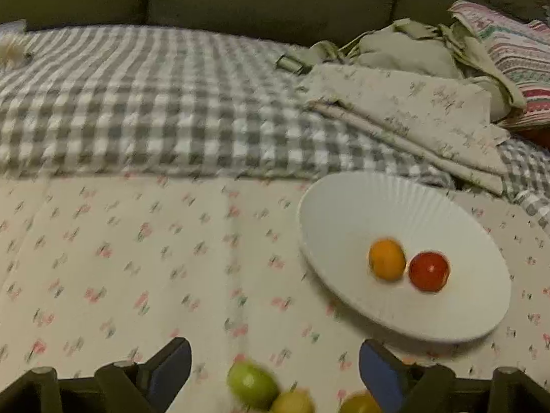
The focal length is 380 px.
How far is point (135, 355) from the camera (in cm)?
24.6
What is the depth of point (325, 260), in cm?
30.4
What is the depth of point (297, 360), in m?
0.267
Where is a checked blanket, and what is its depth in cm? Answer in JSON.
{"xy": [129, 108], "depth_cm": 38.4}
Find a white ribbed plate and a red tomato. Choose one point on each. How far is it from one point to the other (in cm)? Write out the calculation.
White ribbed plate: at (447, 317), depth ≈ 29.3 cm
Red tomato: at (428, 271), depth ≈ 32.1 cm
Offset across the image ≈ 3.8 cm
Depth offset = 32.1 - 29.3 = 2.8 cm
Total distance = sqrt(offset across the image^2 + depth offset^2) = sqrt(3.8^2 + 2.8^2) = 4.7 cm
